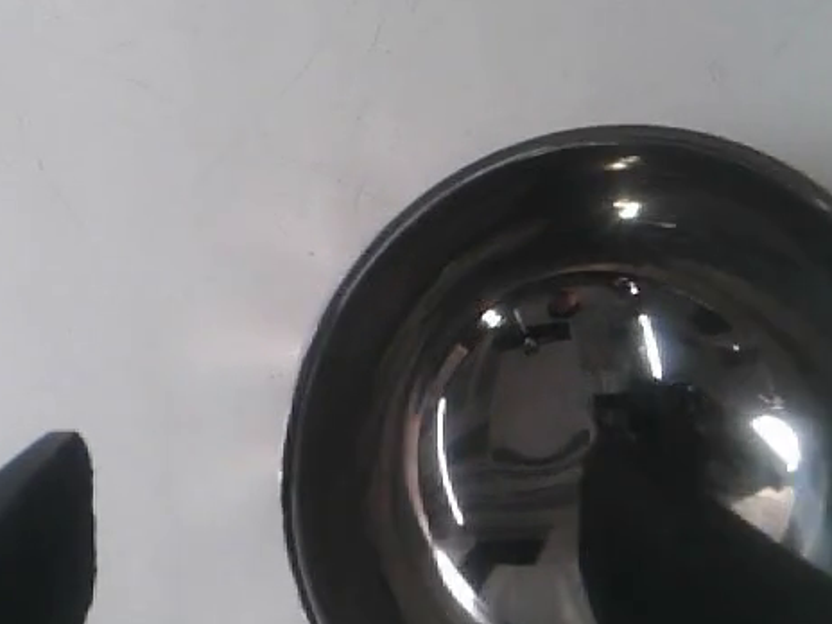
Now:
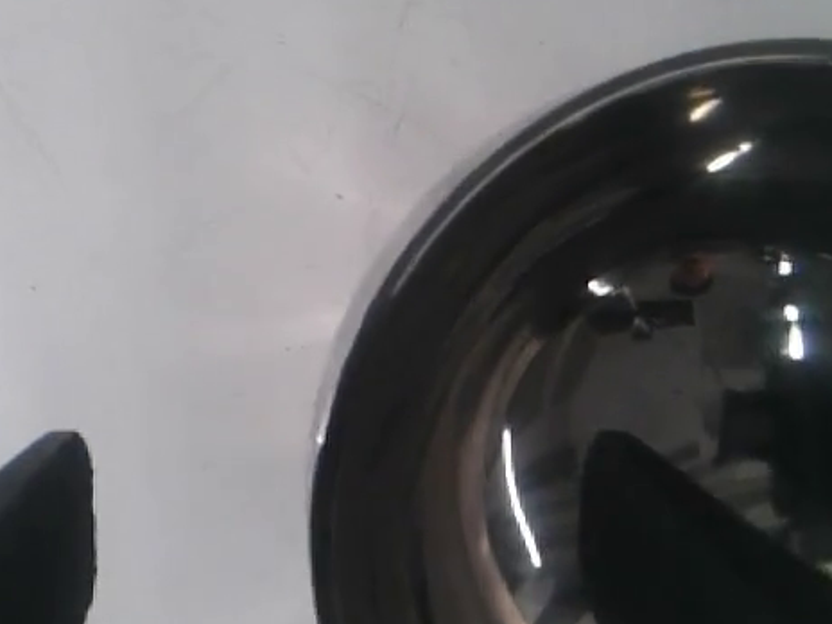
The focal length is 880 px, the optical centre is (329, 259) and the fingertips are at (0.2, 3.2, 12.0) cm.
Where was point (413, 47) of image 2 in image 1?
[366, 136]
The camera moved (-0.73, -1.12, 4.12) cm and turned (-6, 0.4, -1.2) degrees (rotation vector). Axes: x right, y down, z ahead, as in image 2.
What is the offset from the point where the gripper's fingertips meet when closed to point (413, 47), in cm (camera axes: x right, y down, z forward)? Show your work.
Match in image 1: (366, 136)
Lens distortion: small
Corrected for the turn = (366, 136) rotated by (6, -0.4, 1.2) degrees = (364, 41)
Shift in x = 364 − 413 = -49 px
Pixels from centre = 364 − 329 = 35 px
Depth = (focal length × move right − pixels from centre × move ahead) ÷ shift = (880 × (-0.73) − 35 × 4.12) ÷ (-49) = (-642.4 − 144.2) ÷ (-49) = -786.6 ÷ (-49) = 16.1 cm
Right of the camera = (x − centre x) × depth ÷ focal length = (413 − 329) × 16.1 ÷ 880 = 1.5 cm
Down from the camera = (y − centre y) × depth ÷ focal length = (47 − 259) × 16.1 ÷ 880 = -3.9 cm
From the fingertips = (right, down, depth) − fingertips = (1.5, -3.9, 16.1) − (0.2, 3.2, 12.0) = (1.3, -7.1, 4.1) cm
Between the fingers? no
